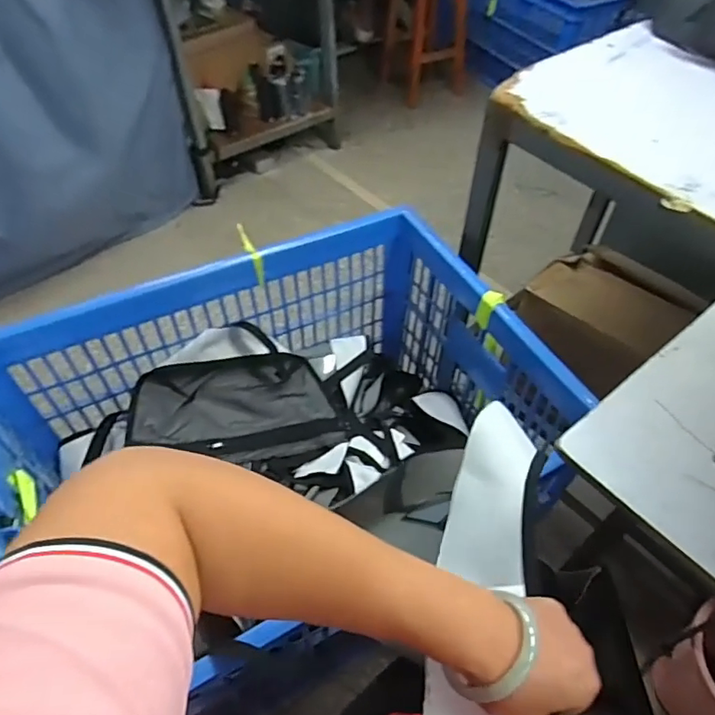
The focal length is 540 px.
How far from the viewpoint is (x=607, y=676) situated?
57.1 cm

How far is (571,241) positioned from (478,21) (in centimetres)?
144.4

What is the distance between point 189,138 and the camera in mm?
1793

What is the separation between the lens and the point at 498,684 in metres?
0.296

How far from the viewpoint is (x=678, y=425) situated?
0.533m

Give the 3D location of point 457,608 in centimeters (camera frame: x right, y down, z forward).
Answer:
(6.0, 14.9, 30.1)

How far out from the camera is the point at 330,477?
38.70 inches

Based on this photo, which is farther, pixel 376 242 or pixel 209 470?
pixel 376 242

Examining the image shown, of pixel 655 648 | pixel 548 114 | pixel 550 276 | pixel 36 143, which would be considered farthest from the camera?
pixel 36 143

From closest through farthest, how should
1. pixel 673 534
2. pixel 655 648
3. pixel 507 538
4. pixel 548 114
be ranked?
pixel 507 538
pixel 673 534
pixel 548 114
pixel 655 648

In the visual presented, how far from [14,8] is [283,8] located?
83.7 cm

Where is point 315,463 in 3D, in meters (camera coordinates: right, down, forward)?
(-0.076, 0.203, 1.008)

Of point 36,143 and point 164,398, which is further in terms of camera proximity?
point 36,143

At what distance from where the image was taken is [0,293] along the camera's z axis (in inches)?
62.36

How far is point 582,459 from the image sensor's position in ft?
1.690

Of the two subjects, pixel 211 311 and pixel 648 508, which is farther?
pixel 211 311

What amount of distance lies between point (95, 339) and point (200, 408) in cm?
21.1

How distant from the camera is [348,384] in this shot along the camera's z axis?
3.850 ft

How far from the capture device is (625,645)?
0.615 metres

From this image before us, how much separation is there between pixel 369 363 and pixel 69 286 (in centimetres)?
94.2

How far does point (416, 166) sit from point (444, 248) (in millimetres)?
1135

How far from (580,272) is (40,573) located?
46.29 inches

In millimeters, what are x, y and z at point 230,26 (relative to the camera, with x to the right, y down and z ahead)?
(-371, -983, 1825)
